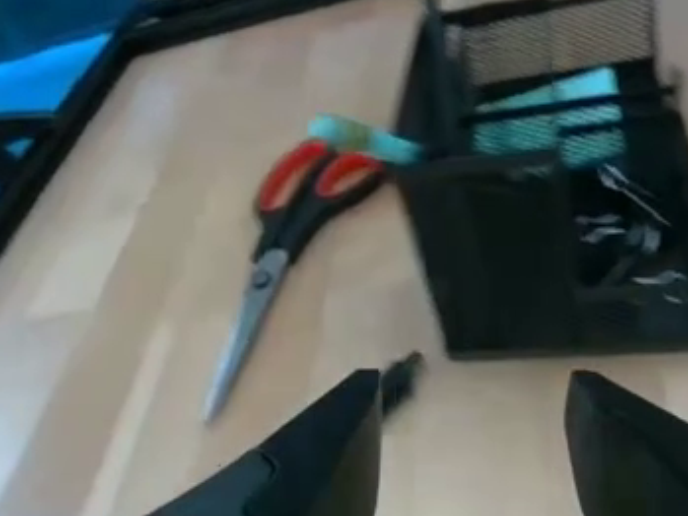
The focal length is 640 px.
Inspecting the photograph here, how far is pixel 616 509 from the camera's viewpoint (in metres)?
0.080

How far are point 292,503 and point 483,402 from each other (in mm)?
189

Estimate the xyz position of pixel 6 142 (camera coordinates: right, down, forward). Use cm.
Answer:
(-26.0, -8.9, 52.4)

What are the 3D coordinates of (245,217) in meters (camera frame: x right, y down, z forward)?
(-0.056, -0.023, 0.381)

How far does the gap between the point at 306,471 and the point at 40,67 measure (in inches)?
136.34

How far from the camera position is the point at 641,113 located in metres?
0.301

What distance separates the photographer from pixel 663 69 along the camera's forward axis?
35.7 cm

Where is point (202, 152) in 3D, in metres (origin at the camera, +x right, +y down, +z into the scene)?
(-0.097, -0.072, 0.457)

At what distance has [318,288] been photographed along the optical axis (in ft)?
1.037

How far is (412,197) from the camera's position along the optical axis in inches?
8.16

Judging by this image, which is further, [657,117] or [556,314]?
[657,117]

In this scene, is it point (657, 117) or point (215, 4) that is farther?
point (215, 4)

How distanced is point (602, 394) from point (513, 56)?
0.316 m

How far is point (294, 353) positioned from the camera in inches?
11.40

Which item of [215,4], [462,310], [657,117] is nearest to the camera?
[462,310]

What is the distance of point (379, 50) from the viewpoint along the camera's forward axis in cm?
48.4

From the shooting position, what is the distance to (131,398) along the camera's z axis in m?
0.302

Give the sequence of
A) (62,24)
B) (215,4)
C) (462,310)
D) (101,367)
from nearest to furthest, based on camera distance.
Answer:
(462,310) < (101,367) < (215,4) < (62,24)

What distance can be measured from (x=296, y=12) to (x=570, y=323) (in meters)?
0.453

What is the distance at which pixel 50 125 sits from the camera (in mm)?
519

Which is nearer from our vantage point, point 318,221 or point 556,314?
point 556,314

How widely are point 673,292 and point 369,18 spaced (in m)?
0.396

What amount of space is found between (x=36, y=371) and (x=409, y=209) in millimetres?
232
